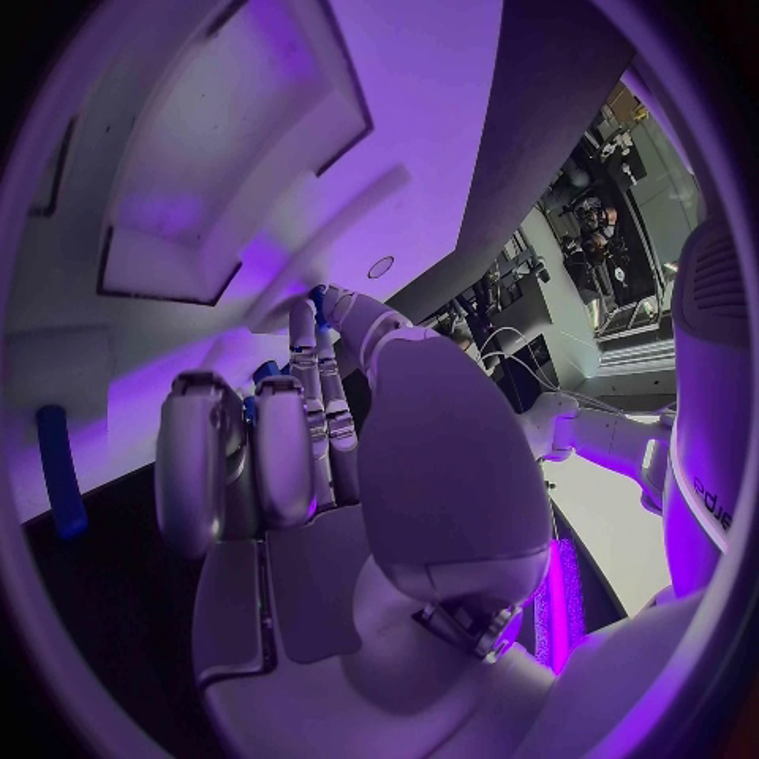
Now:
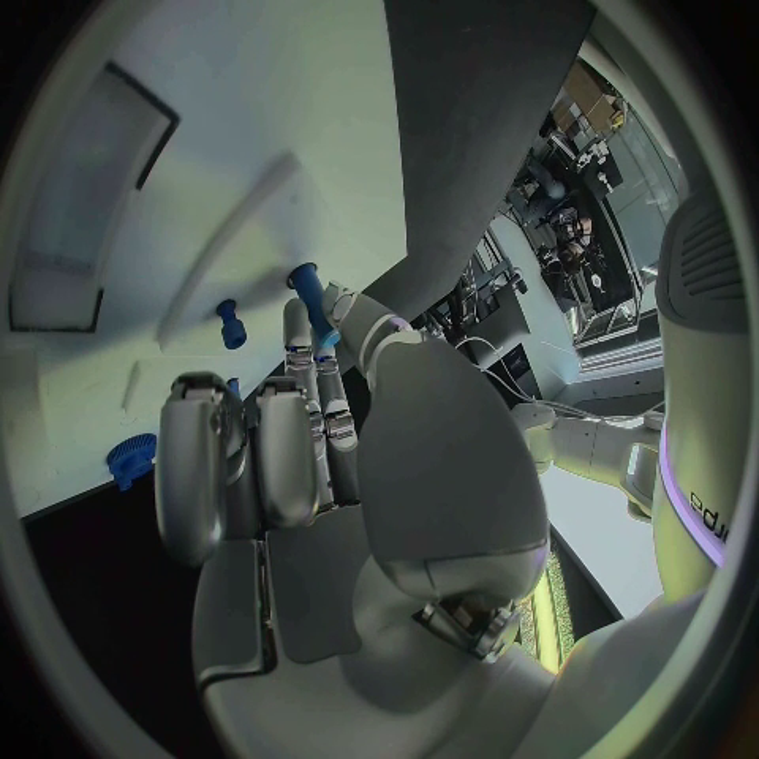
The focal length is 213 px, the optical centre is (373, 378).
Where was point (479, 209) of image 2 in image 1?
[519, 208]
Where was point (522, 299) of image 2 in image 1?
[544, 288]
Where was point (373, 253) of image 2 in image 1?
[432, 248]
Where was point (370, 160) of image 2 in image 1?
[452, 172]
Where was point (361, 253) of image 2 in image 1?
[423, 248]
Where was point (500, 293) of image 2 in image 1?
[523, 281]
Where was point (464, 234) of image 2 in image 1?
[502, 229]
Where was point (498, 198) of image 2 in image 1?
[535, 198]
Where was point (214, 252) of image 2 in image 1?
[324, 239]
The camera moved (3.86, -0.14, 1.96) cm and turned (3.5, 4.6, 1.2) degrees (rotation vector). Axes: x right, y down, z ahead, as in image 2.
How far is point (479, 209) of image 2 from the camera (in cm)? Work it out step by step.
In image 1: (519, 208)
Lens distortion: too large to triangulate
Depth ~ 21.8 cm
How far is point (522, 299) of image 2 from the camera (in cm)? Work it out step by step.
In image 1: (544, 288)
Lens distortion: too large to triangulate
Depth ~ 242.1 cm
